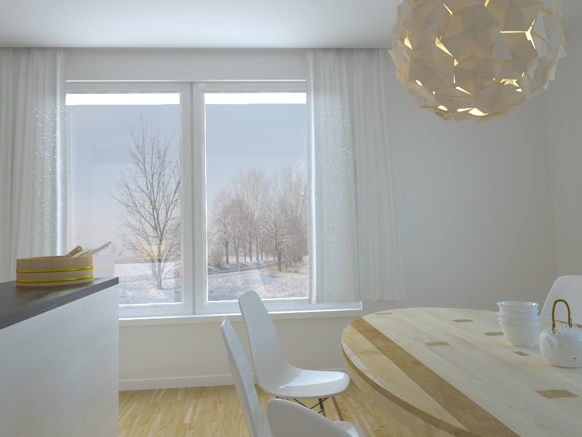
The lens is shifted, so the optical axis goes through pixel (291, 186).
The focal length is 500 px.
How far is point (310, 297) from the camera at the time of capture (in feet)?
13.2

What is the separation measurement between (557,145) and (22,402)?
420 centimetres

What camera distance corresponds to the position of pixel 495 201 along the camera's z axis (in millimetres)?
4296

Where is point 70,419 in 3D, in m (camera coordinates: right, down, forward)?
(-0.94, 0.99, 2.15)

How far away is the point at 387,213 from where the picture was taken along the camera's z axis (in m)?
4.14

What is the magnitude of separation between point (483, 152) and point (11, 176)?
386 cm

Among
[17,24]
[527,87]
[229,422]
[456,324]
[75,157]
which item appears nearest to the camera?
[527,87]

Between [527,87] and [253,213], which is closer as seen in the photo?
[527,87]

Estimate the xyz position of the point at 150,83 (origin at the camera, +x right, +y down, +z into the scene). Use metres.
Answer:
(-1.17, -0.86, 4.20)

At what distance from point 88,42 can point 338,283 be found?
8.94 feet

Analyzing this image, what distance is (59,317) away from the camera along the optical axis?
6.73ft

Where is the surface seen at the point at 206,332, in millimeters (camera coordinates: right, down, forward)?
(-671, 1154, 3998)

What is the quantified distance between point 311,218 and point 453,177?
1276mm

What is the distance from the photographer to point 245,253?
4169 millimetres

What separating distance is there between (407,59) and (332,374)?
1566 millimetres

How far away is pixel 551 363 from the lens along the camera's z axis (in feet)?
5.39

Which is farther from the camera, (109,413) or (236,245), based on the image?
(236,245)

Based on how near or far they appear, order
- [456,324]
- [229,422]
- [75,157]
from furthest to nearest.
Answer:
[75,157]
[229,422]
[456,324]

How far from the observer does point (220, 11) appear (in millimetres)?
3451

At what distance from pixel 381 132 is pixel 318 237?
1.02m

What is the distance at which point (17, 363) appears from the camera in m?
1.67

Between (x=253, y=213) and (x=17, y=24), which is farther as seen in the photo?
(x=253, y=213)

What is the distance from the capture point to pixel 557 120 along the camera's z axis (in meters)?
4.25
